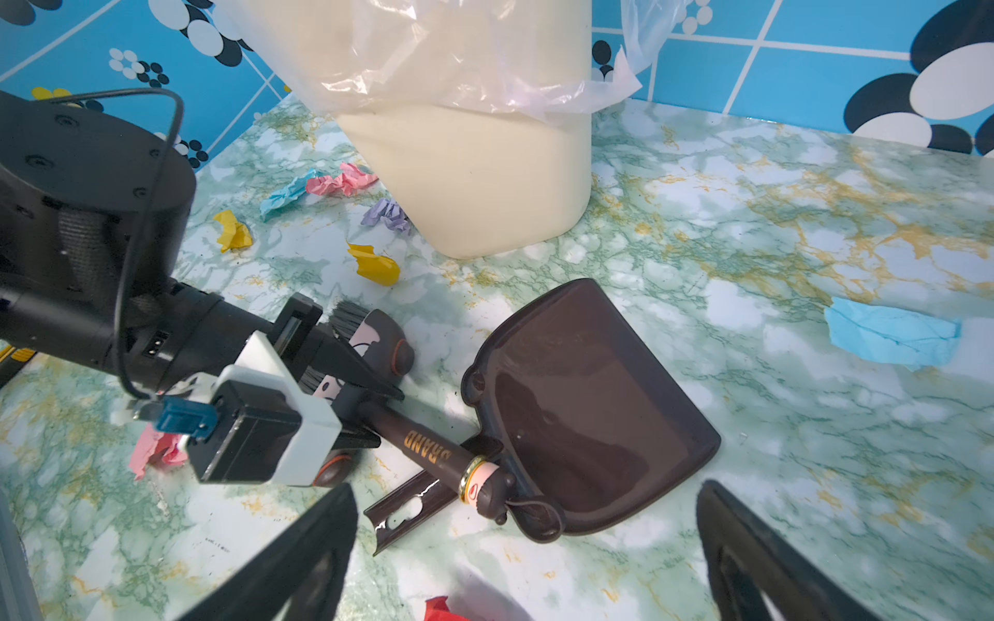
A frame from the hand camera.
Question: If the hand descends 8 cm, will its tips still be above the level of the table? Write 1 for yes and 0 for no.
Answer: 1.

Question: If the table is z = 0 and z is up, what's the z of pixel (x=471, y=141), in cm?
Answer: 13.3 cm.

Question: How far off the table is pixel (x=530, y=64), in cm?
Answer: 17.8 cm.

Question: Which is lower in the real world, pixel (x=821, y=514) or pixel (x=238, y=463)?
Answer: Pixel (x=821, y=514).

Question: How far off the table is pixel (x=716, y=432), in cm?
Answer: 0.0 cm.

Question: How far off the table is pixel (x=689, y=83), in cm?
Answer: 2.6 cm.

